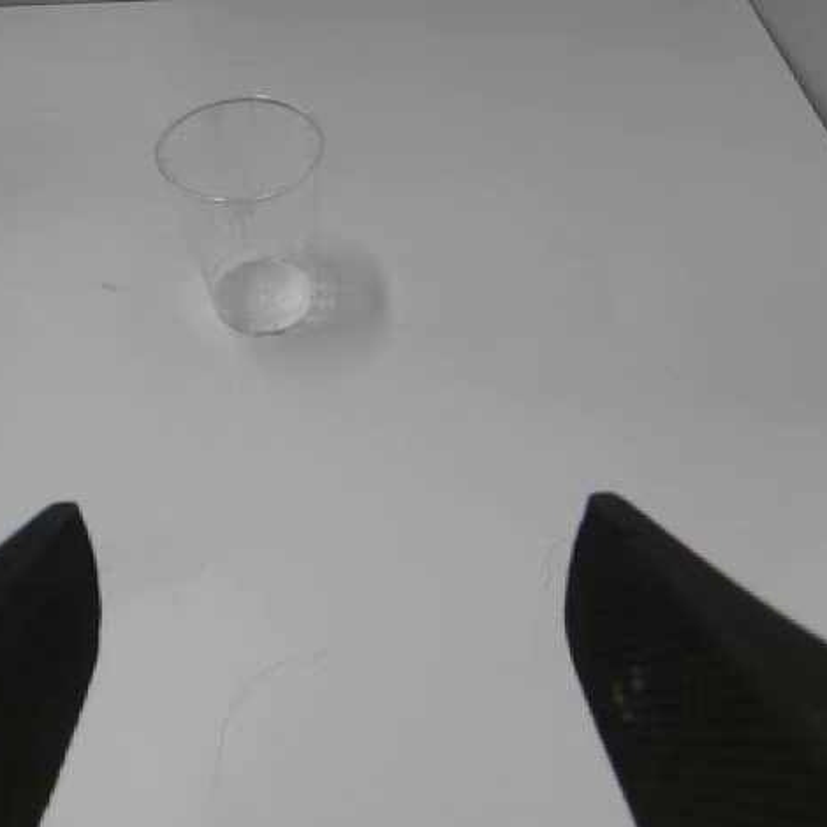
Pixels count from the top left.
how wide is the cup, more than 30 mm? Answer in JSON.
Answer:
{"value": true}
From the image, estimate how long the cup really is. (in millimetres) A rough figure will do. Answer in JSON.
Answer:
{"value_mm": 106}
